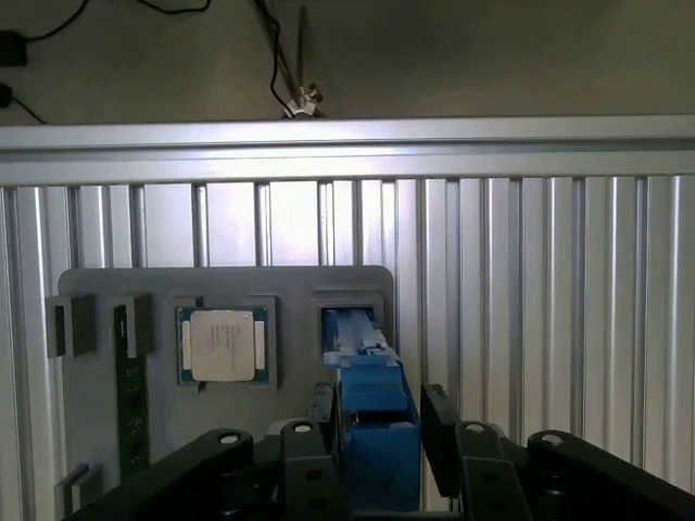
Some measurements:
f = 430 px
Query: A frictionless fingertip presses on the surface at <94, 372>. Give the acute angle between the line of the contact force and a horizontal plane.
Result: 89°
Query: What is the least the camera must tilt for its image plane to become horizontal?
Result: 2°
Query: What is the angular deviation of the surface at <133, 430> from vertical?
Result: 11°
